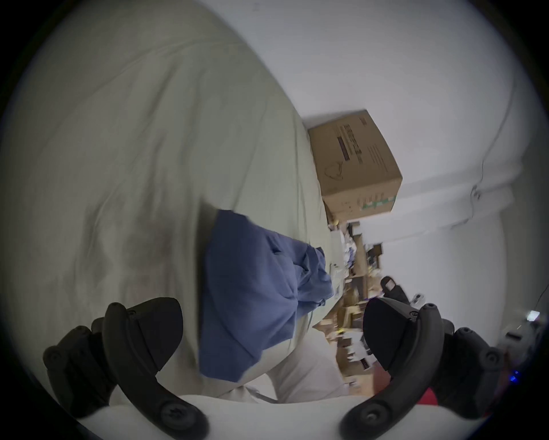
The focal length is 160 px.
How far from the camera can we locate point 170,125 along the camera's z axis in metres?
0.148

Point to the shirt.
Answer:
[252, 291]

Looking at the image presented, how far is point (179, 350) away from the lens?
0.338 feet

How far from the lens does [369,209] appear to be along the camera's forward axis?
106.6cm

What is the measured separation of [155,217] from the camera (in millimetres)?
124

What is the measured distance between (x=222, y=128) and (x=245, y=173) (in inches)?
3.46

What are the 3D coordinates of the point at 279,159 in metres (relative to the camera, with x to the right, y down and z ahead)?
(0.013, -0.166, 0.426)

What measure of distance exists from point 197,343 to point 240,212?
18.2 cm

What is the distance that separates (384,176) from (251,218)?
0.834m

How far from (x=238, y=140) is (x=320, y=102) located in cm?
95.6

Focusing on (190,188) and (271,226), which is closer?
(190,188)

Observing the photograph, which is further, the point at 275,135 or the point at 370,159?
the point at 370,159

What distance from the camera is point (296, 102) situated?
0.877m

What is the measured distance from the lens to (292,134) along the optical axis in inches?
25.06

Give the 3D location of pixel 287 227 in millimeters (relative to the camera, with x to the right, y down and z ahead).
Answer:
(30, 15, 378)

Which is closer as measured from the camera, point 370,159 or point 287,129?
point 287,129

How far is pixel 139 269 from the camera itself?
0.100 m

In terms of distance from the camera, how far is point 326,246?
0.754m
